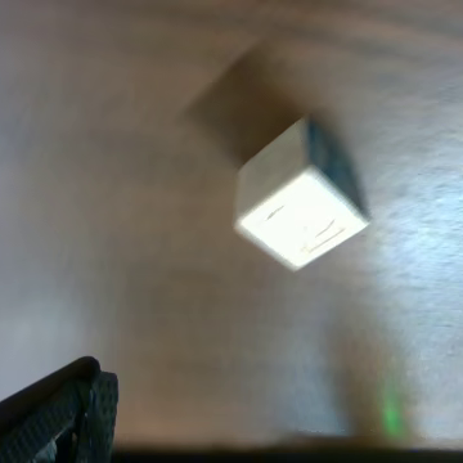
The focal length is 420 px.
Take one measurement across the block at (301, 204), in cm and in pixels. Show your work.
Real size ≈ 4.0 cm
Edge pixels: (259, 153), (335, 246)
Size in the image = √((335 − 259)² + (246 − 153)²) = 120 px
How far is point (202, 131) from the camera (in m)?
0.139
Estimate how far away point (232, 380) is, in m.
0.248
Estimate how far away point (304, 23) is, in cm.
11.7
